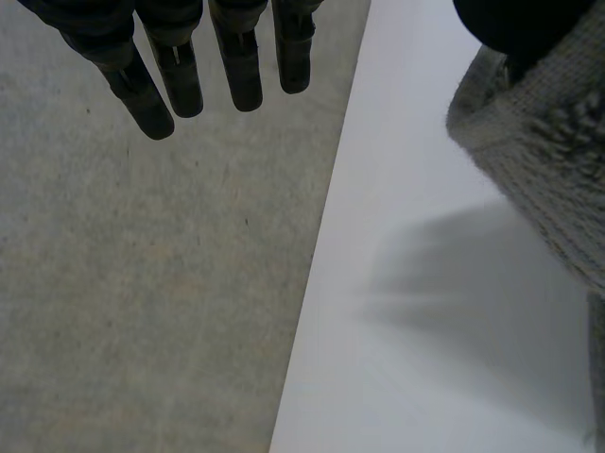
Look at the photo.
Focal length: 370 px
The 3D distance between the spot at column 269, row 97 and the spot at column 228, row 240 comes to two hundred ten millimetres.
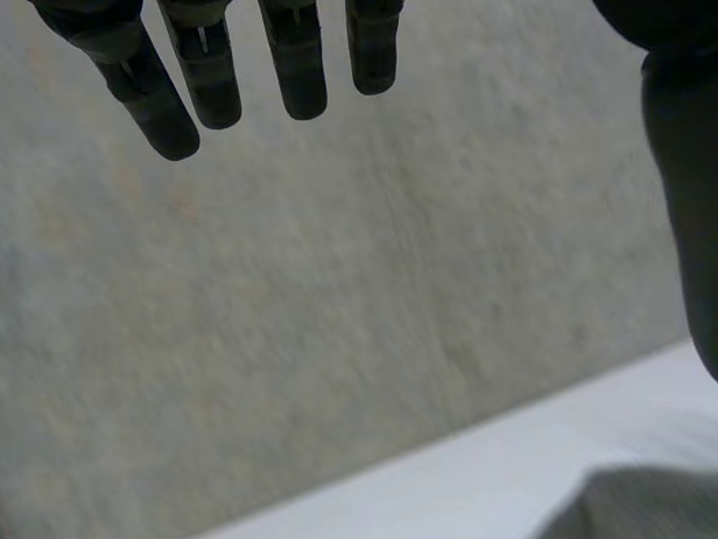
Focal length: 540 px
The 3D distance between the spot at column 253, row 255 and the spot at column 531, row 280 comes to three hundred eighty millimetres.
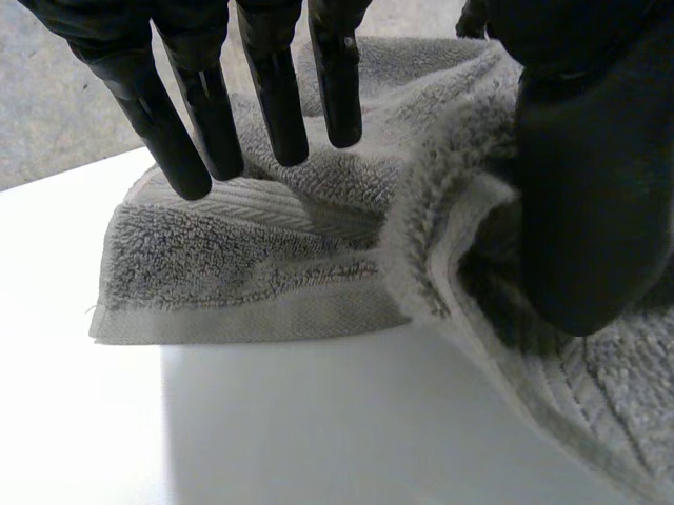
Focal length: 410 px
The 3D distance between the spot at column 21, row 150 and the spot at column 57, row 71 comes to one hundred twenty-three millimetres.
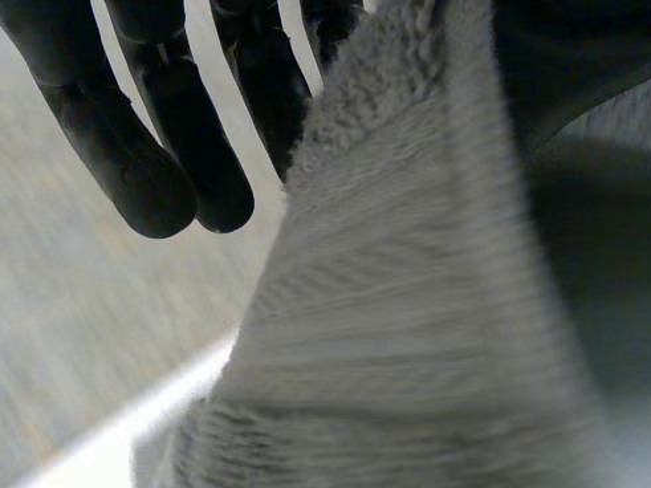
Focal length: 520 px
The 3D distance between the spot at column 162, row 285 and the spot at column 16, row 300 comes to one hundred thirty-three millimetres.
